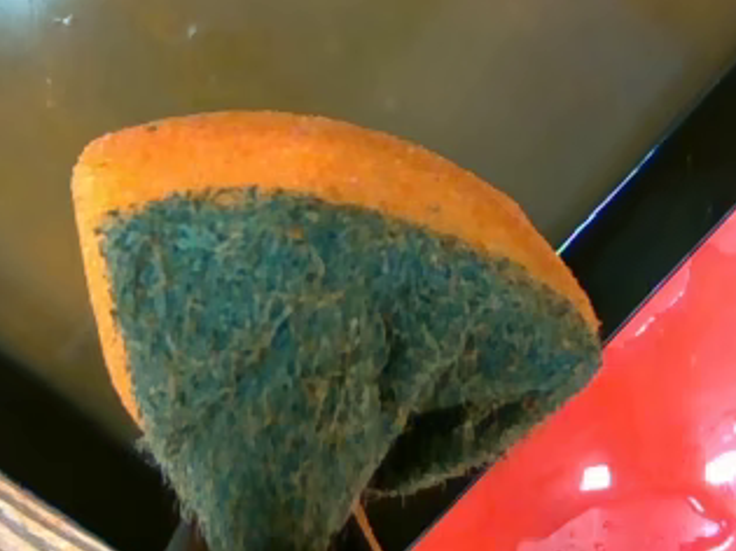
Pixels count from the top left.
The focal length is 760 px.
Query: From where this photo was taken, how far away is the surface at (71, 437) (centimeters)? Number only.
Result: 19.4
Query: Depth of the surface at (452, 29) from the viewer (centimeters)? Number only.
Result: 19.7
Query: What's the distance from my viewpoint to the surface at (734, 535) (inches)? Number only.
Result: 10.1
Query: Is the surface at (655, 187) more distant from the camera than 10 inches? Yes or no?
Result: No.
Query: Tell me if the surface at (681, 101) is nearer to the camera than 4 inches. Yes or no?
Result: No.
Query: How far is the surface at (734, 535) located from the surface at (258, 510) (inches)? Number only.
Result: 9.3
